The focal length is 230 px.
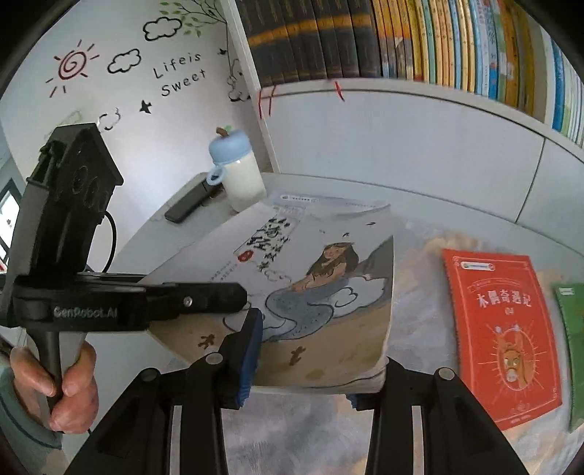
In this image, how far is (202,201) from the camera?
1.490 ft

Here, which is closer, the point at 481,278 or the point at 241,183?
the point at 481,278

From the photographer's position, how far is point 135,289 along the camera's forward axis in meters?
0.083

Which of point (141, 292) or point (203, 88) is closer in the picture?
point (141, 292)

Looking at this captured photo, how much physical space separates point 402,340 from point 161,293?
0.204m

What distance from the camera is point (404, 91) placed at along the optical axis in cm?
22.2

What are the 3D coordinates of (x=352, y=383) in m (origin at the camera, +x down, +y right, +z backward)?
(0.046, 0.021, -0.073)

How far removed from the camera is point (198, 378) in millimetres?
66

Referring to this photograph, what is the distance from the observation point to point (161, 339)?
109mm

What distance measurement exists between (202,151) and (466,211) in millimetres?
1653

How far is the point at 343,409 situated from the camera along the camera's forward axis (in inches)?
6.37

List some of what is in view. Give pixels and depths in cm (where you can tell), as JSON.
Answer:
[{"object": "blue lid", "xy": [231, 148], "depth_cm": 29.4}, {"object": "dark phone-like slab", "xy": [186, 205], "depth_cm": 44.8}, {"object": "mermaid drawing", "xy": [321, 289]}, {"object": "green book", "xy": [571, 347]}, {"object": "red book", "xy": [500, 329]}]

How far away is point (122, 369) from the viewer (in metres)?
0.216

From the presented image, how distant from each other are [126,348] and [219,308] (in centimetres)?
25.8

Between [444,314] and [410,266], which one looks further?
[410,266]

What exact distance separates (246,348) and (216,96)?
6.155 feet

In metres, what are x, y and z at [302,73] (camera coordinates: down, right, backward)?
(-0.299, 0.012, -0.275)

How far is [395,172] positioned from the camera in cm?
33.2
